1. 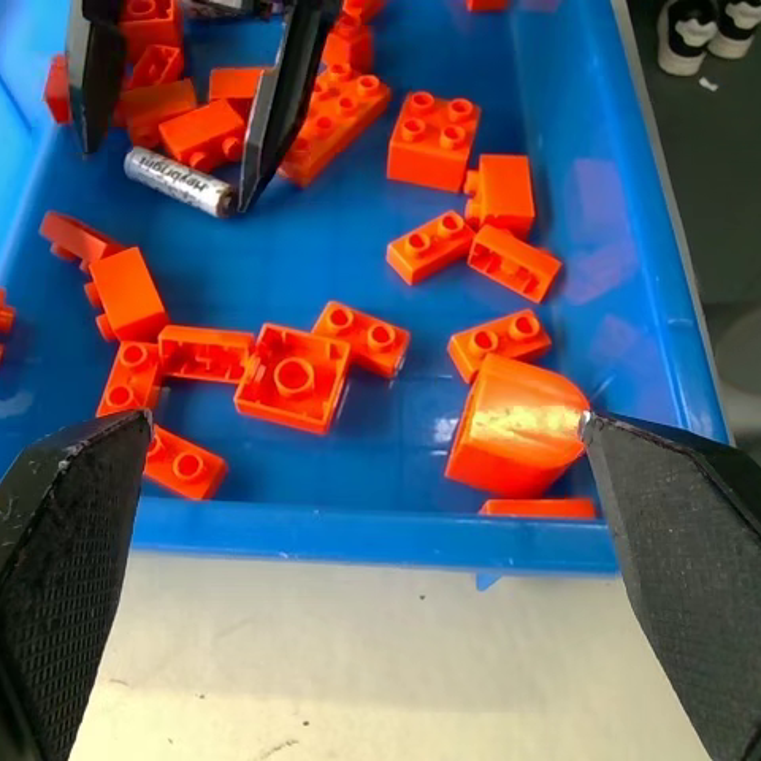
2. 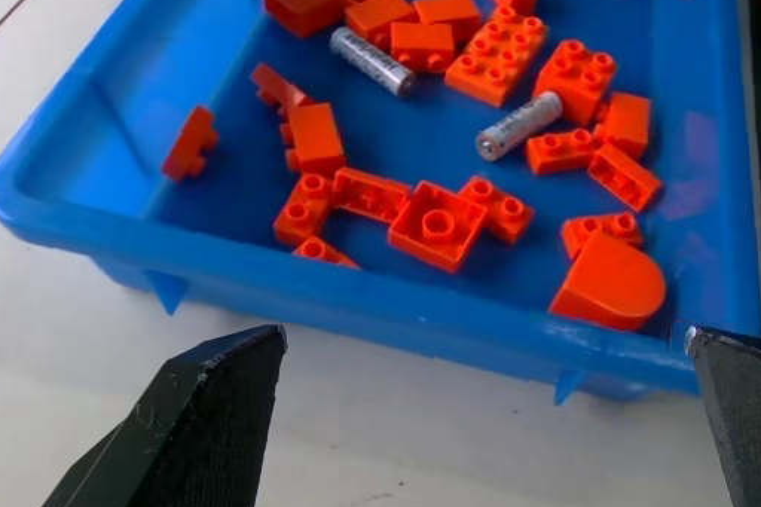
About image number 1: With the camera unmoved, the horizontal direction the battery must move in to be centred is right.
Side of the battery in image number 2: right.
